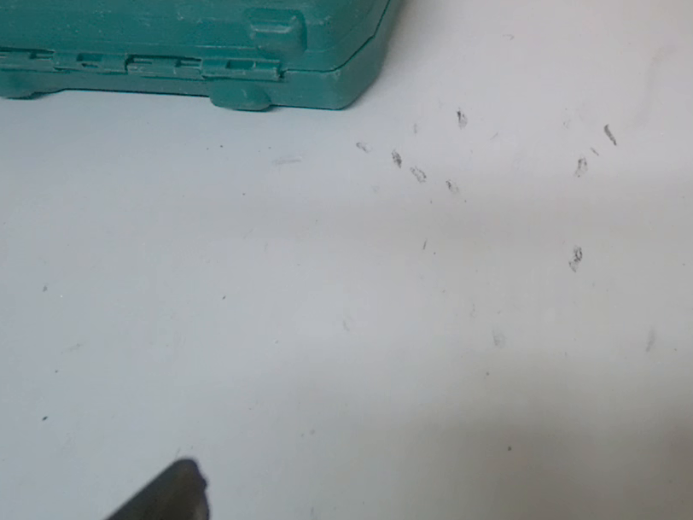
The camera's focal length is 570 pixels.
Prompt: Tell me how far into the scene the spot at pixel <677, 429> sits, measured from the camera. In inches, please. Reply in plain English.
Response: I'd say 6.7 inches.

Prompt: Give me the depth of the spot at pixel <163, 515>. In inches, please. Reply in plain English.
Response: 3.9 inches.

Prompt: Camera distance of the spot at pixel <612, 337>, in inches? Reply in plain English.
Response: Depth: 7.5 inches.

